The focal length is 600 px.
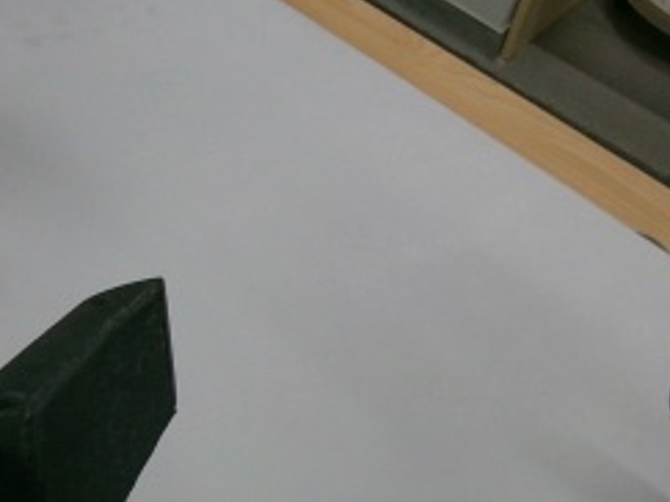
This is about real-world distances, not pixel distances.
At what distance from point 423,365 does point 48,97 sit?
0.996 feet

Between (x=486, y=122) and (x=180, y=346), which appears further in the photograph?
(x=486, y=122)

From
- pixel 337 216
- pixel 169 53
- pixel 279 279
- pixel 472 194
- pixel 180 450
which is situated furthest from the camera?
pixel 169 53

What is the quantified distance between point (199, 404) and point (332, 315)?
84 millimetres

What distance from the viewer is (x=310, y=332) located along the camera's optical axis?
0.325 m

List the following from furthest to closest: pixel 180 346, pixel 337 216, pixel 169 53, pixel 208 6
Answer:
pixel 208 6 → pixel 169 53 → pixel 337 216 → pixel 180 346

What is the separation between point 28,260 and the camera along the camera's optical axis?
0.334m

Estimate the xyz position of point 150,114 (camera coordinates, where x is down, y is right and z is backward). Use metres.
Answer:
(-0.092, -0.123, -0.413)

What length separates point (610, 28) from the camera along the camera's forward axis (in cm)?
169.2

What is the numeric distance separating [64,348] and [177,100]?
1.237 ft

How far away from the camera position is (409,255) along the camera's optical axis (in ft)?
1.196

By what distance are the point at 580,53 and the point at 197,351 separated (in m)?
1.599

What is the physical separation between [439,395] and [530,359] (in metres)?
0.060

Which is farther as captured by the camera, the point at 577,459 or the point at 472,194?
the point at 472,194

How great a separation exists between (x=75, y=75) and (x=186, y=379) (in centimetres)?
24.7

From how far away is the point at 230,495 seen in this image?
0.270 metres

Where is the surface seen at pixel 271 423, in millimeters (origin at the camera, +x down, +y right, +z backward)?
(84, -30, -293)

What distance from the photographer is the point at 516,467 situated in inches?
11.48

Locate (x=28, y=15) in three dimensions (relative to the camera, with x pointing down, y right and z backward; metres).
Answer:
(-0.175, -0.226, -0.461)

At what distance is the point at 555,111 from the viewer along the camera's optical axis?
1.449m

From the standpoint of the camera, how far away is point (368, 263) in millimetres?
357

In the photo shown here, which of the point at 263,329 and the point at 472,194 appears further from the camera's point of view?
the point at 472,194

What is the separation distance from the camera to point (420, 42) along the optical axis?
0.531 meters
